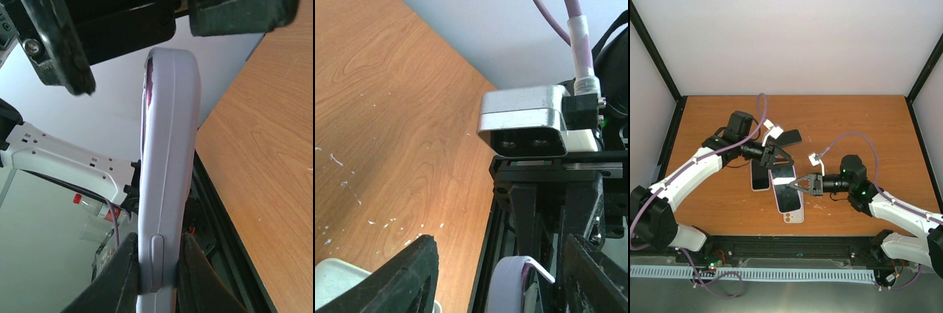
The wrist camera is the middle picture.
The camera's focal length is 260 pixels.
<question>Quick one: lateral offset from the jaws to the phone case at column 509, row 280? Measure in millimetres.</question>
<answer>Looks like 3 mm to the right.</answer>
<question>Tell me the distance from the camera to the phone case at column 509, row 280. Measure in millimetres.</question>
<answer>About 90 mm.</answer>
